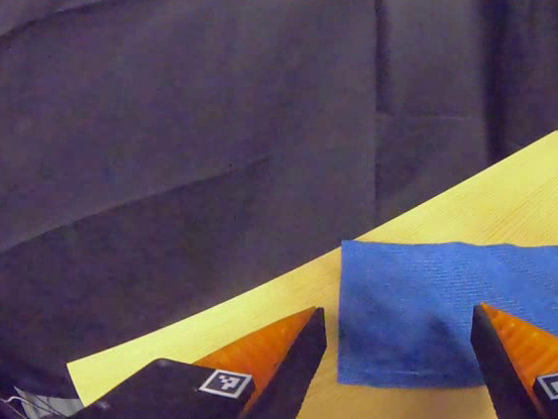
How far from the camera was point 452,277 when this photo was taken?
21.7 centimetres

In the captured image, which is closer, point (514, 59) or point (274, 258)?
point (514, 59)

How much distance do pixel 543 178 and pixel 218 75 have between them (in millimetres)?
518

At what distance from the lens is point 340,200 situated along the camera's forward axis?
0.661 metres

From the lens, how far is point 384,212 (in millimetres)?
704

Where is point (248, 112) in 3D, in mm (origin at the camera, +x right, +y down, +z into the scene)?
(-60, -182, 531)

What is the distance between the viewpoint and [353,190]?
65.6 cm

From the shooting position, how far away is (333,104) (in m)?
0.552

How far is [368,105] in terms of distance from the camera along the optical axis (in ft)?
1.841

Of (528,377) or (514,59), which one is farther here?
(514,59)

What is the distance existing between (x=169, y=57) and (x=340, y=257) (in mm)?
436

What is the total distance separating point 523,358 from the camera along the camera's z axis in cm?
7.8

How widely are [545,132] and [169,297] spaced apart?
2.753 ft

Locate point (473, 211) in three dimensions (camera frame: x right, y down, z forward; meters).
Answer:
(0.196, 0.004, 0.284)

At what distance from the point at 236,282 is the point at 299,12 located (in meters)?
0.608

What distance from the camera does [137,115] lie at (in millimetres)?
480

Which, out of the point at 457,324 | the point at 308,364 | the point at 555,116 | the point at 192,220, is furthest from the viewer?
the point at 192,220

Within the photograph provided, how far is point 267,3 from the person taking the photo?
43.6 centimetres

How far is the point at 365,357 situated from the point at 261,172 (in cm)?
45.1

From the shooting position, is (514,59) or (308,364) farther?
(514,59)

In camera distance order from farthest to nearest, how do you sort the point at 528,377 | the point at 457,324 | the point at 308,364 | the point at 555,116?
the point at 555,116 → the point at 457,324 → the point at 308,364 → the point at 528,377

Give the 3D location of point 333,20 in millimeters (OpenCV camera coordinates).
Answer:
(64, -368, 467)

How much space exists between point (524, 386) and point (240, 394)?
0.285 feet
